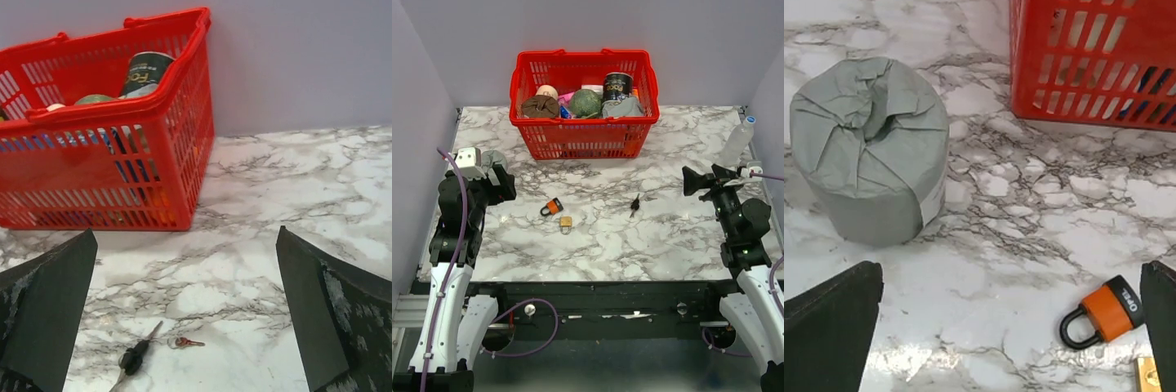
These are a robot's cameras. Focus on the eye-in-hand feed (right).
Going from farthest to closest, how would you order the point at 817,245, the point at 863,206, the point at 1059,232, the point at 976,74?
the point at 976,74
the point at 1059,232
the point at 817,245
the point at 863,206

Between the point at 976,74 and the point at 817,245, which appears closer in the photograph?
the point at 817,245

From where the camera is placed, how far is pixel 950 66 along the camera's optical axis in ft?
1.600

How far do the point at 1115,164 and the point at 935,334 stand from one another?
24.0cm

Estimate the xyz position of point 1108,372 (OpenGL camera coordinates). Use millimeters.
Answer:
(107, -147, -368)

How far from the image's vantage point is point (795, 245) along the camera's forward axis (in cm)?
39.2

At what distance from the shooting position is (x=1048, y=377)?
363 mm

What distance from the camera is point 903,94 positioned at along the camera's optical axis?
31.4 cm

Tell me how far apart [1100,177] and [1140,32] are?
15.4 centimetres

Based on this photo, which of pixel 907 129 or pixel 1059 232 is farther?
pixel 1059 232

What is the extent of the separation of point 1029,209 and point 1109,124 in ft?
0.431

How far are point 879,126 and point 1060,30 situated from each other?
14.9 cm

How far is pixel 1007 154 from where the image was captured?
449mm

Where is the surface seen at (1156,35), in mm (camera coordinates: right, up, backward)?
(133, 121, -336)

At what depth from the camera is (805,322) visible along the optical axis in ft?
0.338

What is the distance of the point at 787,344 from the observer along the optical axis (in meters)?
0.096

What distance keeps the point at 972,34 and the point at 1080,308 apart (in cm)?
31.4

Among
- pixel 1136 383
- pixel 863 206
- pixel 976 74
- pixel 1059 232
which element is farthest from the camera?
pixel 976 74

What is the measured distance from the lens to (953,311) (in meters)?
0.380

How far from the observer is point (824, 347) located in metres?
0.112

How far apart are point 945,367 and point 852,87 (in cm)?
21.8

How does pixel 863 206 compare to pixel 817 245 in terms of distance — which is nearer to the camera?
pixel 863 206

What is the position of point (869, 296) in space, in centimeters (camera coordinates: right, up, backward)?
(-3.3, -3.0, -14.2)
